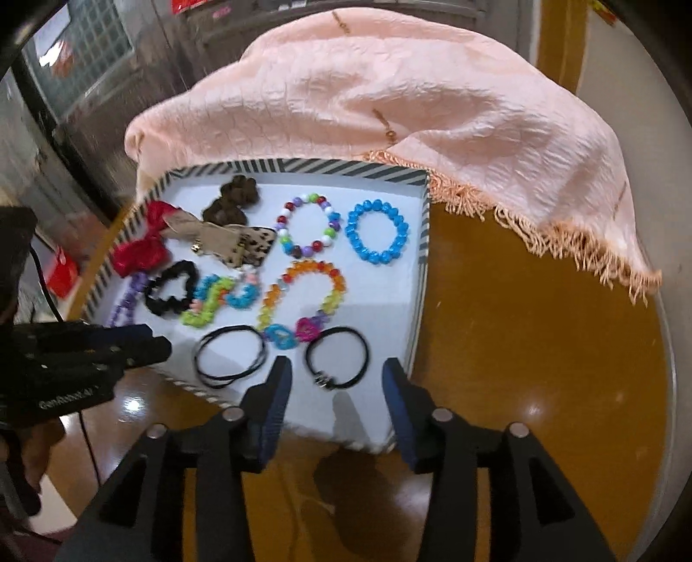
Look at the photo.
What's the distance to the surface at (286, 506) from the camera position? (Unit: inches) Roughly 5.4 in.
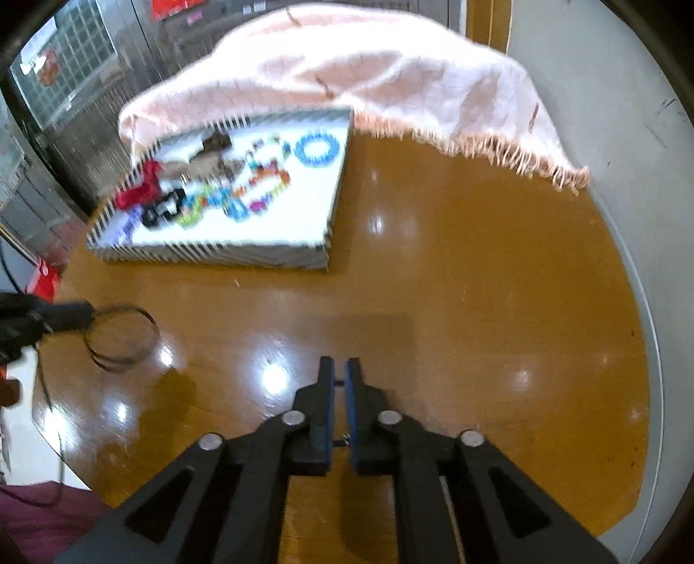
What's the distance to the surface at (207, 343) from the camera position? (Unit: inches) Roughly 7.7 in.
